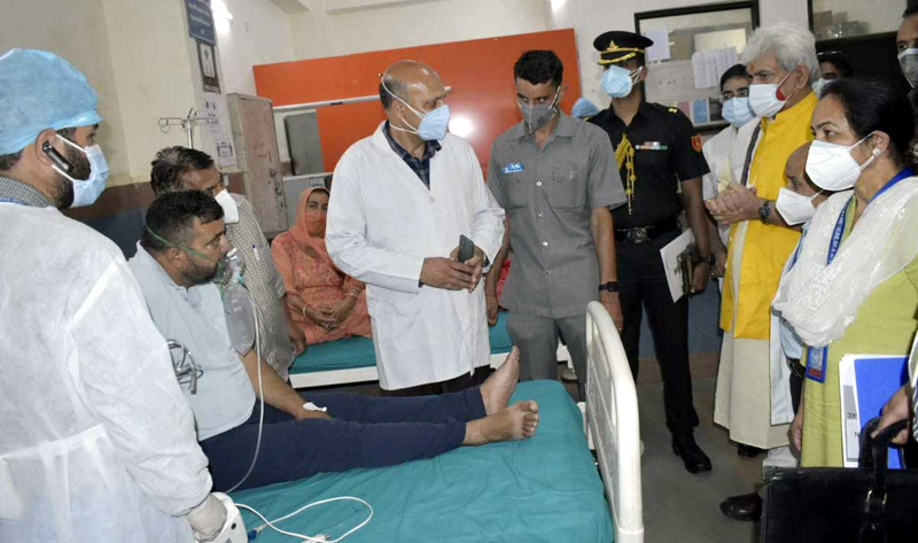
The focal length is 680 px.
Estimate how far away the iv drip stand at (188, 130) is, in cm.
429.7
